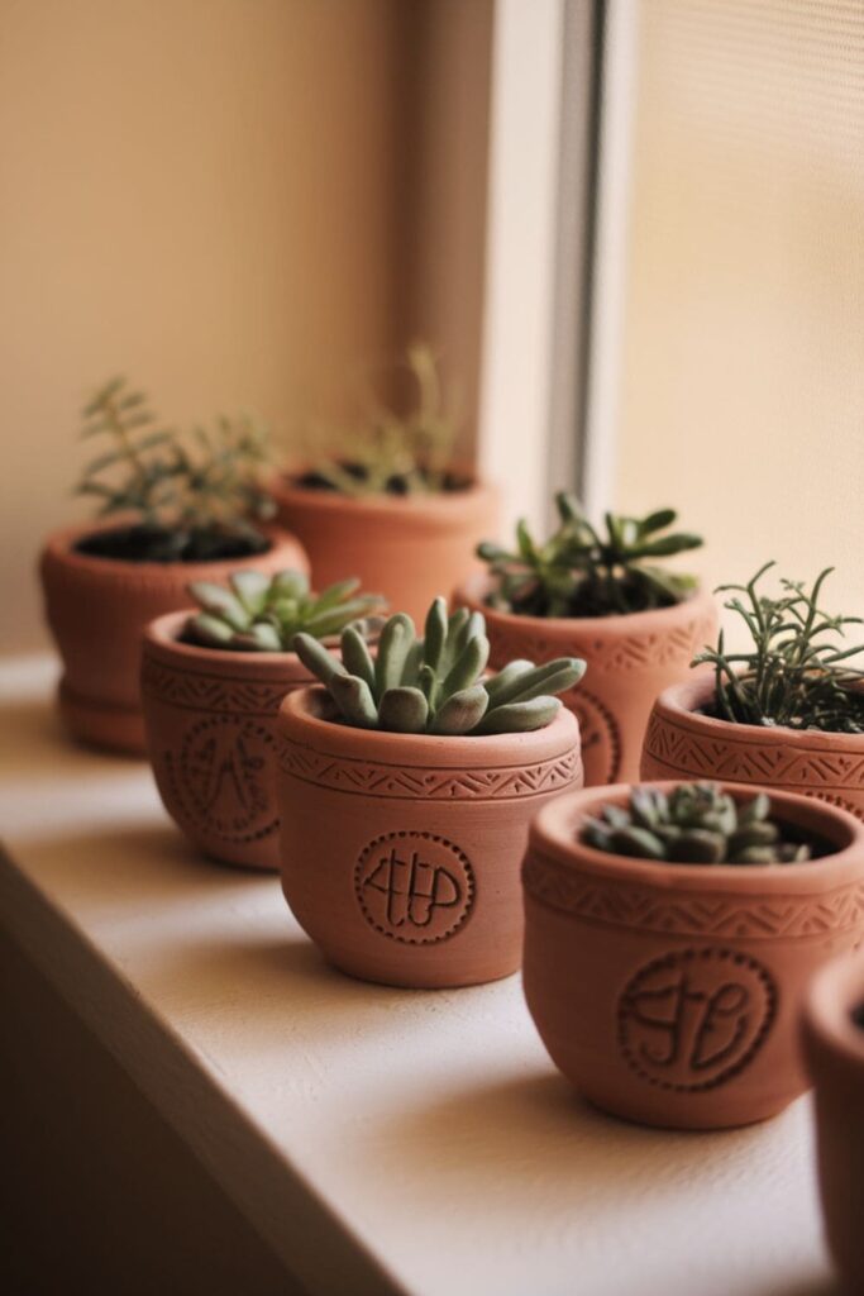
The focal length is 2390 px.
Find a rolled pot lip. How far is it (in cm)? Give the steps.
Location: (424, 744)
Edge pixels: (278, 723), (577, 749)
Span in the image = √((577 - 278)² + (749 - 723)²) = 300 px
Real span ≈ 7.9 cm
Depth = focal length × real span / span in the image = 2390 × 7.9 / 300 = 62.9 cm
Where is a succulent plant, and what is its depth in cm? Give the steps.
Location: (437, 679)
Edge pixels: (302, 660), (572, 686)
Span in the image = √((572 - 302)² + (686 - 660)²) = 271 px
Real span ≈ 7.4 cm
Depth = focal length × real span / span in the image = 2390 × 7.4 / 271 = 65.3 cm
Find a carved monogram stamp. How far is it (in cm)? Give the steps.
Location: (696, 1018)
Edge pixels: (624, 1054), (771, 980)
Span in the image = √((771 - 624)² + (1054 - 980)²) = 165 px
Real span ≈ 3.9 cm
Depth = focal length × real span / span in the image = 2390 × 3.9 / 165 = 56.5 cm
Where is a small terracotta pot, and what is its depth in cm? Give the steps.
Location: (411, 842)
Edge pixels: (278, 797), (518, 875)
Span in the image = √((518 - 278)² + (875 - 797)²) = 252 px
Real span ≈ 6.6 cm
Depth = focal length × real span / span in the image = 2390 × 6.6 / 252 = 62.6 cm
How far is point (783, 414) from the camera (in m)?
0.793
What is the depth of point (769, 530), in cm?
80.6
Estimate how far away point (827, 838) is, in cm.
58.5
